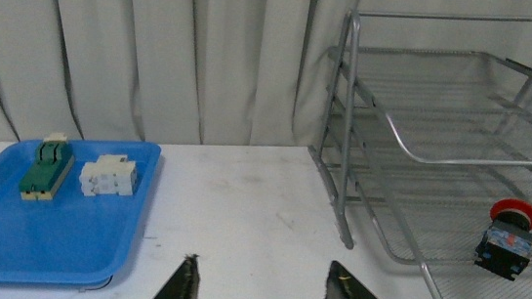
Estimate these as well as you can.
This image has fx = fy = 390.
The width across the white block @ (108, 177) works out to 8.1 cm.
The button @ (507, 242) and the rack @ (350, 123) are 21.6 cm apart.
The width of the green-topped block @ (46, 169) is 5.5 cm.
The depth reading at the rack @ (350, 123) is 49.2 cm.
